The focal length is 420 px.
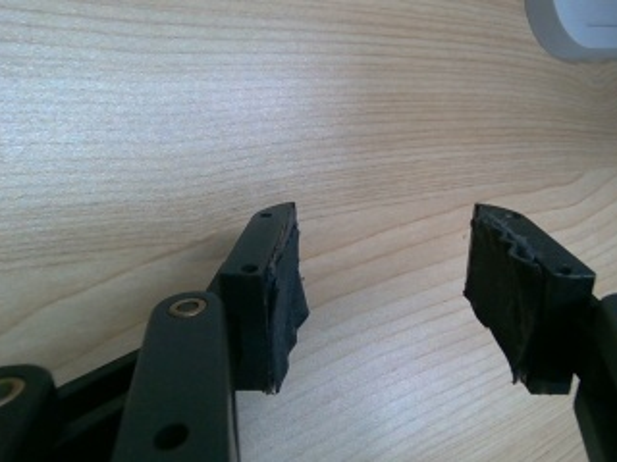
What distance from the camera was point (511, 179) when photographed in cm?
15.9

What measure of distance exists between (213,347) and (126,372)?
0.02 m

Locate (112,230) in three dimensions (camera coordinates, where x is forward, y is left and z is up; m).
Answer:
(0.108, 0.048, 0.000)

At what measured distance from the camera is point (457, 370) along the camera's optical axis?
15.0cm

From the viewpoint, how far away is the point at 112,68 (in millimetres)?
107

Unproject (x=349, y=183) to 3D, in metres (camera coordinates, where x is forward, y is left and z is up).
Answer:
(0.133, -0.013, 0.015)

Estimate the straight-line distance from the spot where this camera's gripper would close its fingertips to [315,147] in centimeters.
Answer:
3.7

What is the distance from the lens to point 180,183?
0.11m

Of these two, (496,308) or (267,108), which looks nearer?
(496,308)

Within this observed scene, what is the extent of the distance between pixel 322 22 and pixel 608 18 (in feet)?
0.43

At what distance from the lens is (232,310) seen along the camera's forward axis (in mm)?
76

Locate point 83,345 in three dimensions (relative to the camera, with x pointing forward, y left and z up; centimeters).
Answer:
(10.7, 5.5, -2.8)

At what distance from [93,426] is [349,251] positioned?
8.6 cm

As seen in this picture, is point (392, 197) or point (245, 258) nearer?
point (245, 258)

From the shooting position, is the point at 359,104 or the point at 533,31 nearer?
the point at 359,104

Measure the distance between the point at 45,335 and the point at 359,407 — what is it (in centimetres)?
9.0

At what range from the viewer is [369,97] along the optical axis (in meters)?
0.14

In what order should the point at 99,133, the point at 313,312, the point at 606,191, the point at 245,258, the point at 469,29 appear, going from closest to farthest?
the point at 245,258
the point at 99,133
the point at 313,312
the point at 469,29
the point at 606,191

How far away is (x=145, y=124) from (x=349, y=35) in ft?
0.22

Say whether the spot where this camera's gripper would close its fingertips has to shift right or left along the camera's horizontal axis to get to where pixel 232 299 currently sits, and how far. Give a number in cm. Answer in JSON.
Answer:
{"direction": "left", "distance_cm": 3.3}

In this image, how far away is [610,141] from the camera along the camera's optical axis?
0.603 ft

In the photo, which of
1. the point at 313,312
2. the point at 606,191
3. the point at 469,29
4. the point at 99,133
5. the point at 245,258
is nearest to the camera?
the point at 245,258

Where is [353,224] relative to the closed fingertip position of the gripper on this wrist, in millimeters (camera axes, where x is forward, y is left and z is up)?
(23, 5, 4)

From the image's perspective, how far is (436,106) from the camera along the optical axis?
0.475 ft

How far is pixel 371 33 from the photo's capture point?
0.13m

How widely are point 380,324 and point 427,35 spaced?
0.10 metres

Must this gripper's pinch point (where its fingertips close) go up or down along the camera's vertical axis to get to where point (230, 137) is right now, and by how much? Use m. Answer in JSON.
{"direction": "up", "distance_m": 0.028}
